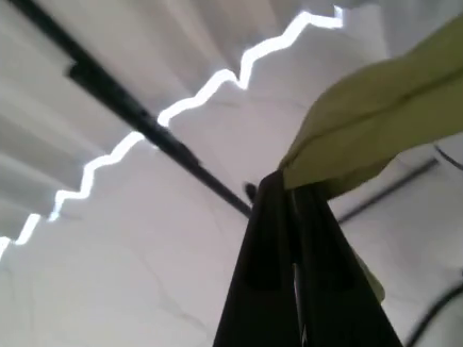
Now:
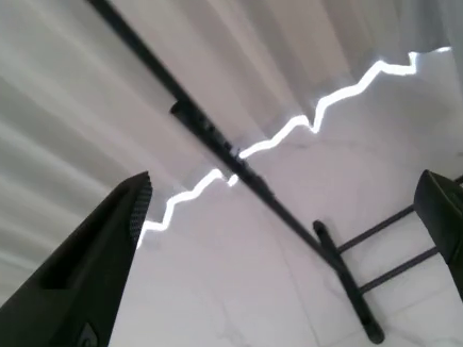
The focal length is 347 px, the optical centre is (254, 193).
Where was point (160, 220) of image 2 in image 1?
[77, 189]
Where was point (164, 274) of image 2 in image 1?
[88, 247]
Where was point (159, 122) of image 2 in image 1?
[64, 79]
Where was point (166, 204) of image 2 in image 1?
[83, 170]
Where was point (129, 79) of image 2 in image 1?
[18, 25]
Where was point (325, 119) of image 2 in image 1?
[253, 74]
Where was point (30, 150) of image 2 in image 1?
out of view
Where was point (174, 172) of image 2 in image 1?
[89, 135]
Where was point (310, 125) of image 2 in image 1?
[237, 80]
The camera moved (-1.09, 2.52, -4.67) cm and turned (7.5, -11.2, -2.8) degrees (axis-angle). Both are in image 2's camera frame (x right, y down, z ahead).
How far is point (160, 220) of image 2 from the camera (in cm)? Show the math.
Match in image 1: (77, 189)
Lens distortion: small
With the camera's turn undone = (77, 189) rotated by (-7.5, 11.2, 2.8) degrees = (154, 227)
Shift in y = 227 - 220 = 7 px, too small to triangulate
Estimated depth ≈ 162.5 cm
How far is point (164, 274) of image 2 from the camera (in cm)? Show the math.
Match in image 1: (88, 247)
Lens distortion: small
With the camera's turn undone = (88, 247) rotated by (-7.5, 11.2, 2.8) degrees = (159, 283)
Shift in y = 283 - 274 = 9 px, too small to triangulate
Estimated depth ≈ 143.4 cm
